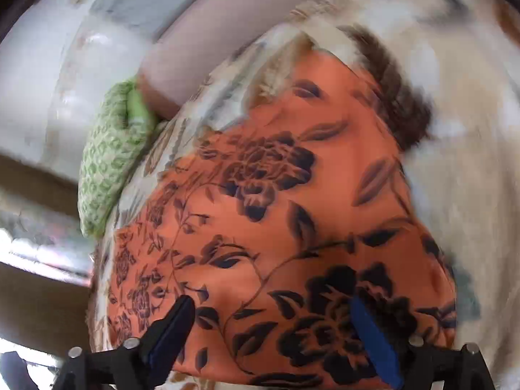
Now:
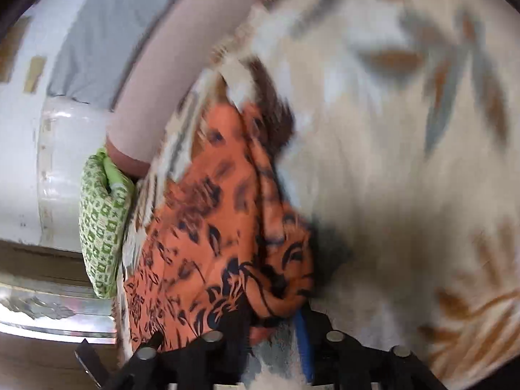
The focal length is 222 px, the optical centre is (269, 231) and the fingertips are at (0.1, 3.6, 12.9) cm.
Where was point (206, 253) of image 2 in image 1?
[276, 242]
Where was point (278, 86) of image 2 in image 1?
[409, 72]
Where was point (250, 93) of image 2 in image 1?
[359, 63]
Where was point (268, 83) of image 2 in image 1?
[388, 64]
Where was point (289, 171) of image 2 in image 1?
[421, 180]
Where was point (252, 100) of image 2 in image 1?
[366, 71]
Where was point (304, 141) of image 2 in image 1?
[448, 155]
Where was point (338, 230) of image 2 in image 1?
[474, 280]
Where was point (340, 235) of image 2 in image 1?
[474, 287]
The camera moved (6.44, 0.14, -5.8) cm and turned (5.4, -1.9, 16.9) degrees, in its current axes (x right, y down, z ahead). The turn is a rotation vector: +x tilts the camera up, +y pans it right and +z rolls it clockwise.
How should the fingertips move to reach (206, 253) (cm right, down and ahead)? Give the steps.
In image 1: (276, 242)
Lens distortion: small
With the camera's turn undone = (276, 242) rotated by (-5.4, 1.9, -16.9) degrees = (289, 259)
Shift in x = 289 - 206 = 83 px
Pixels from centre = 289 - 269 = 20 px
Depth = (focal length × move right - pixels from centre × move ahead) / shift = (222 × 6.44 - 20 × (-5.8)) / 83 = (1429.68 - (-116)) / 83 = 1545.68 / 83 = 18.6 cm
Right of the camera ≈ -5.5 cm
Down from the camera ≈ 1.9 cm
From the fingertips = (right, down, depth) - fingertips = (-5.5, 1.9, 18.6) - (0.1, 3.6, 12.9) = (-5.6, -1.7, 5.7) cm
Between the fingers? no
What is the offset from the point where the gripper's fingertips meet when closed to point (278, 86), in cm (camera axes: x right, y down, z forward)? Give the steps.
In image 1: (409, 72)
Lens distortion: too large to triangulate
Depth ≈ 18.6 cm
Right of the camera ≈ 0.9 cm
Down from the camera ≈ -14.4 cm
From the fingertips = (right, down, depth) - fingertips = (0.9, -14.4, 18.6) - (0.1, 3.6, 12.9) = (0.8, -18.0, 5.7) cm
Between the fingers? no
